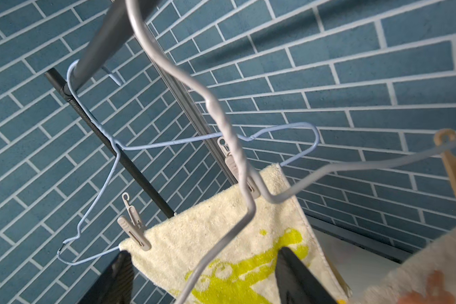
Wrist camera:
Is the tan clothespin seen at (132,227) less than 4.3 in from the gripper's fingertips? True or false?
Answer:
false
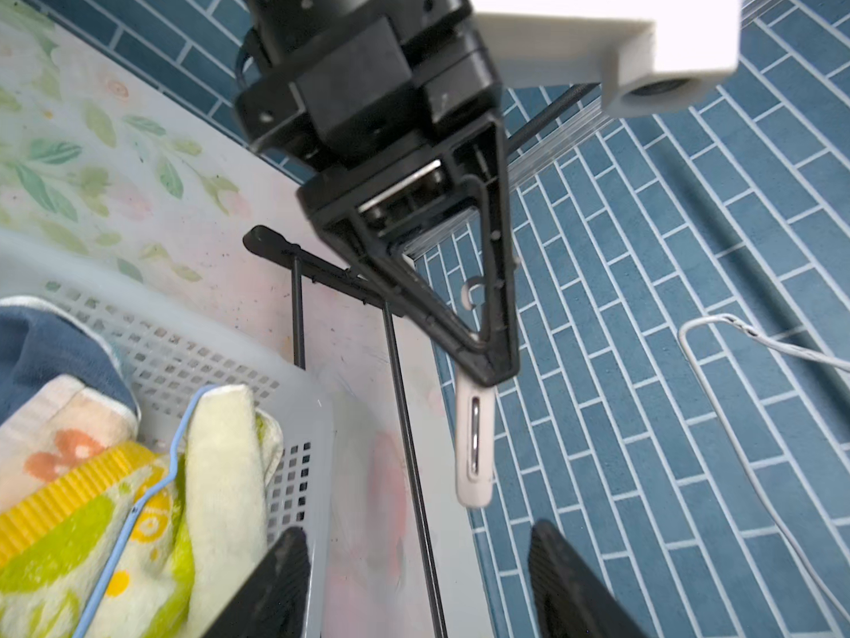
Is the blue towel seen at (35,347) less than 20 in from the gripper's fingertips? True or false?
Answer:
true
